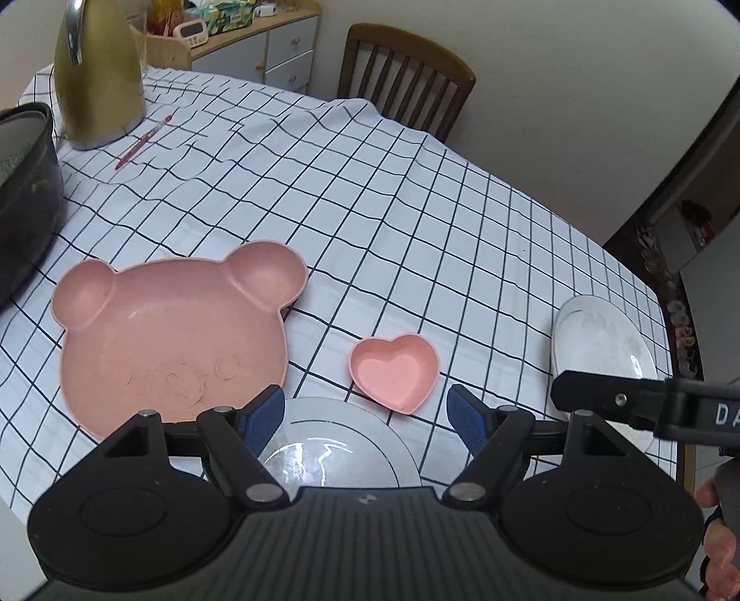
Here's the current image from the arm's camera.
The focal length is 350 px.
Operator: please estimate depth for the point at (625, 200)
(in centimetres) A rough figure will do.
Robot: It's 95 centimetres away.
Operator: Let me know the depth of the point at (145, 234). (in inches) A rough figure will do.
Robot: 12 inches.
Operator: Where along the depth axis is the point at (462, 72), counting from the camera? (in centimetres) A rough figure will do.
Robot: About 75 centimetres from the camera.
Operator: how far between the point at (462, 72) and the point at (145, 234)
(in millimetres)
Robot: It's about 872 millimetres.
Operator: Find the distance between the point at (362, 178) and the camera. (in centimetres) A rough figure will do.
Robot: Roughly 41 centimetres.
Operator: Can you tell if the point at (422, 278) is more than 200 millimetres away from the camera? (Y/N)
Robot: Y
